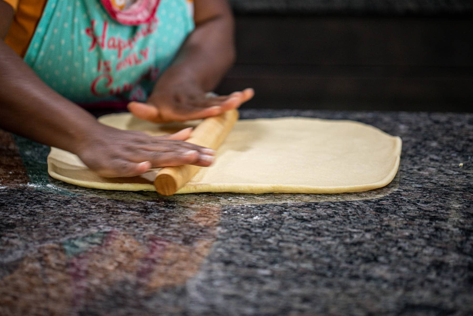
| length of the rolled out dough | 44 centimetres |
| width of the wooden rolling pin at (200, 138) in scene | 4 centimetres |
| measured depth of the wooden rolling pin at (200, 138) | 86 centimetres |
